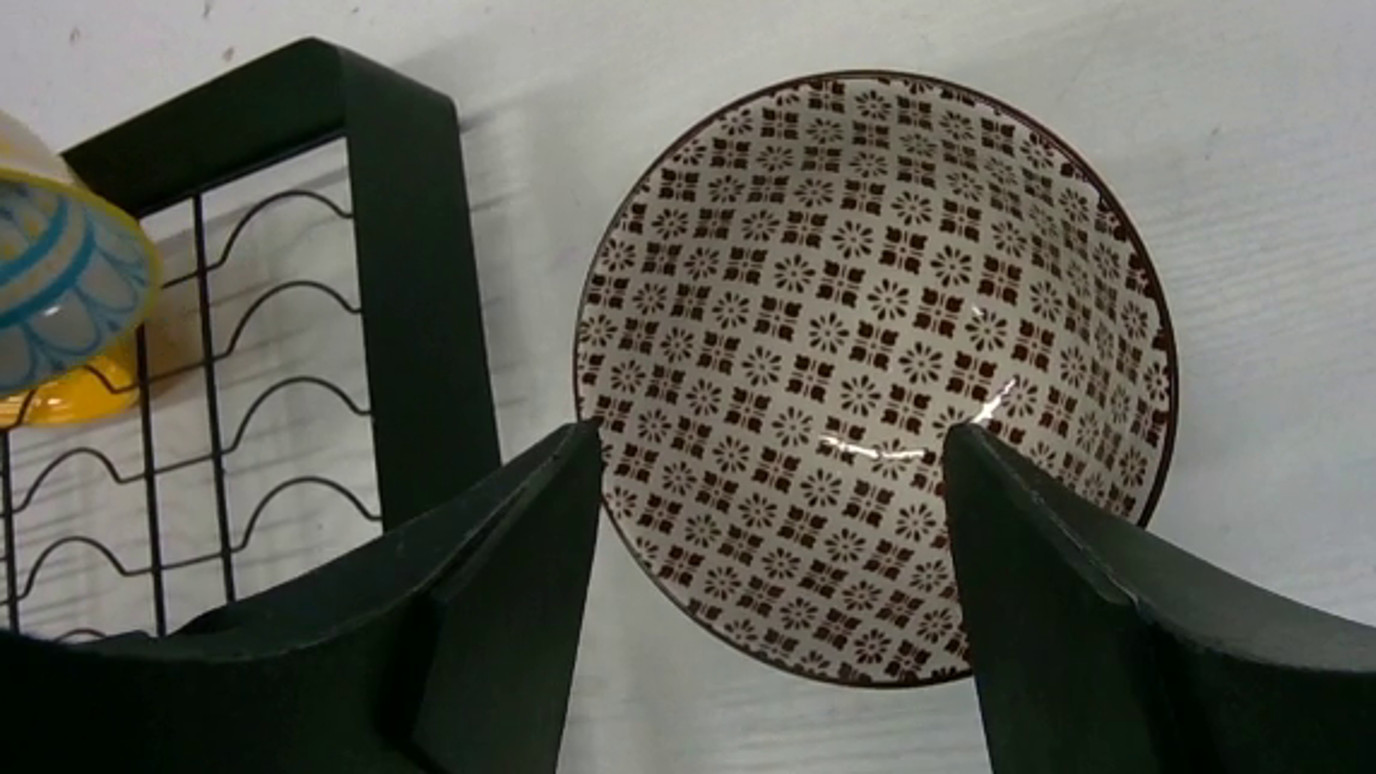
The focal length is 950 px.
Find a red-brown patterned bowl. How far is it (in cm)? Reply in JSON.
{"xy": [869, 263], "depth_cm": 21.5}
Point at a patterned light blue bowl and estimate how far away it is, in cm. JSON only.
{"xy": [51, 330], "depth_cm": 24.5}
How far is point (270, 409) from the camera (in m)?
0.35
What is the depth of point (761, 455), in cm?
21.7
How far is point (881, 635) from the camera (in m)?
0.19
